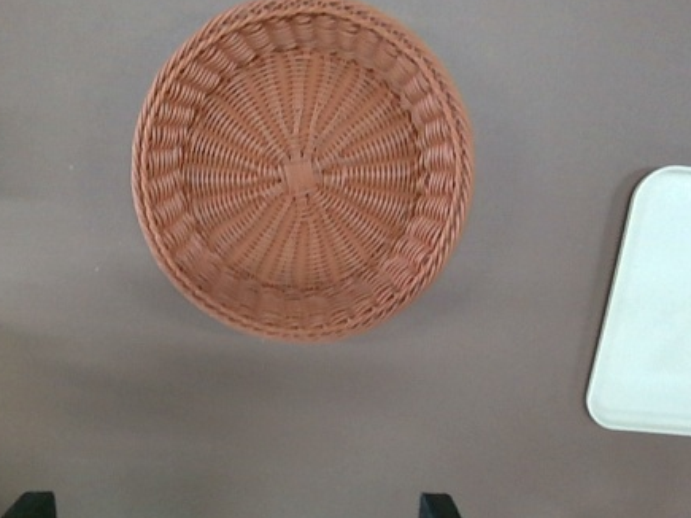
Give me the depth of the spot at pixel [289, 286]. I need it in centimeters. Looks like 59.5 cm.
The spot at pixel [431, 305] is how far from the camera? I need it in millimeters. That's 620 mm.
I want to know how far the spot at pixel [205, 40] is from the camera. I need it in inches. I'd estimate 20.1 in.
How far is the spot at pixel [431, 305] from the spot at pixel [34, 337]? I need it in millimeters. ~404 mm
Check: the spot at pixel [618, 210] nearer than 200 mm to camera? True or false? false
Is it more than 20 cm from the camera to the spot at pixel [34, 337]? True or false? true
